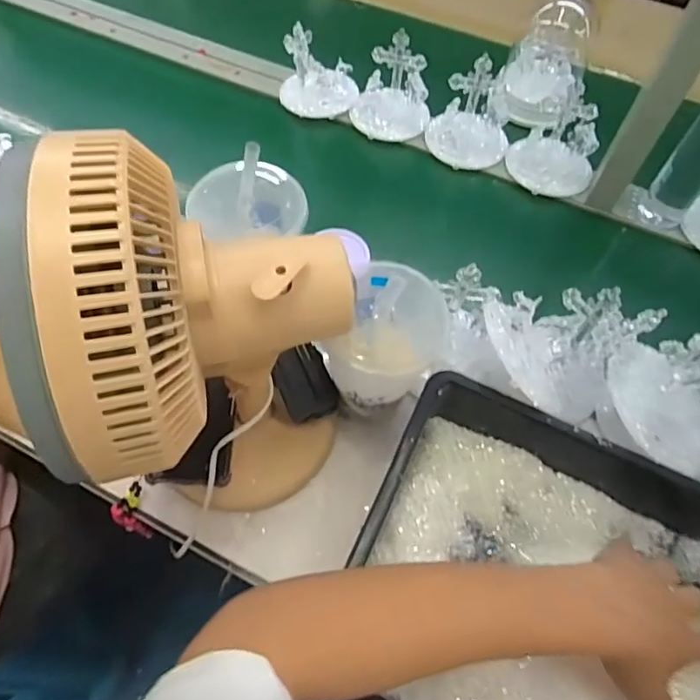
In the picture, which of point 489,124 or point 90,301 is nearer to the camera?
point 90,301

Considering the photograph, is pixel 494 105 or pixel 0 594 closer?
pixel 0 594

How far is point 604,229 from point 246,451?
2.139 feet

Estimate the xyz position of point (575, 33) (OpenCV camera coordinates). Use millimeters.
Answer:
(350, -494, 778)

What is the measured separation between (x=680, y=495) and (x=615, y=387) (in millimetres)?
144

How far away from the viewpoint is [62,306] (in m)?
0.255

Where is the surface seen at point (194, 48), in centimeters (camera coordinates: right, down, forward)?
(-28.9, -56.4, 93.9)

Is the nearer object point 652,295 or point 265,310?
point 265,310

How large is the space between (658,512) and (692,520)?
2.9 centimetres

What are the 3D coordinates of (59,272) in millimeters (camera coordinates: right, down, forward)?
(-140, -39, 256)

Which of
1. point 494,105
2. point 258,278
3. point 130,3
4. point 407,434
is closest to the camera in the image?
point 258,278

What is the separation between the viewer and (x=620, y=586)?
405 millimetres

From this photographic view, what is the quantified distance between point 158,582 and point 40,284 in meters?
1.085

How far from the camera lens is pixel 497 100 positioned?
30.51 inches

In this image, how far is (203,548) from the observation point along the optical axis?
512 millimetres

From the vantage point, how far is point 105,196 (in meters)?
0.271

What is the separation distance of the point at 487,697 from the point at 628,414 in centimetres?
26.0

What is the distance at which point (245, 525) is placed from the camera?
51.8 cm

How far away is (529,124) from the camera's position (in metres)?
0.780

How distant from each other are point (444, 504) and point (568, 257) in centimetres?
58.3

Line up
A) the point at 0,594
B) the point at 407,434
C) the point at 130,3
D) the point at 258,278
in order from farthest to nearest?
1. the point at 130,3
2. the point at 0,594
3. the point at 407,434
4. the point at 258,278

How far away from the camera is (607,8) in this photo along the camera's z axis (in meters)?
1.038

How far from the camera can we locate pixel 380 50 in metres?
0.797
